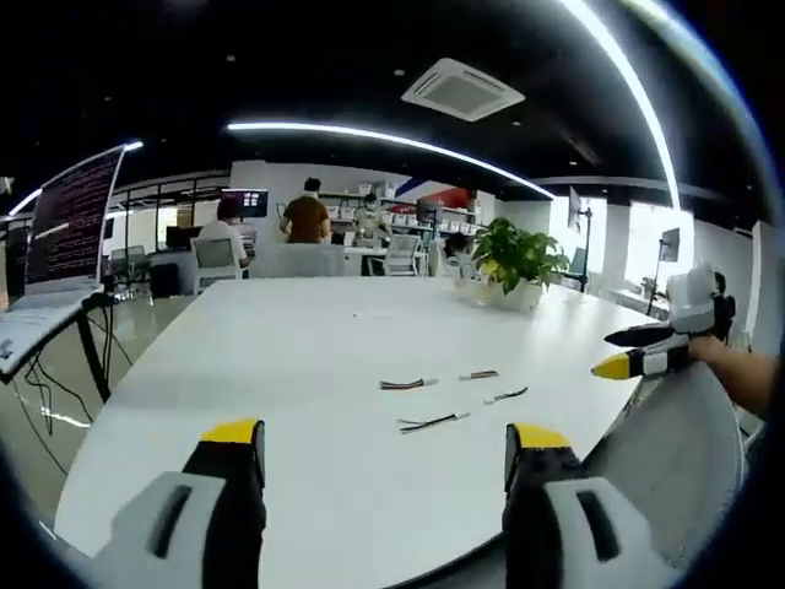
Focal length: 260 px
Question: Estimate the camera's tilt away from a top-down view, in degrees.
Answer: 77

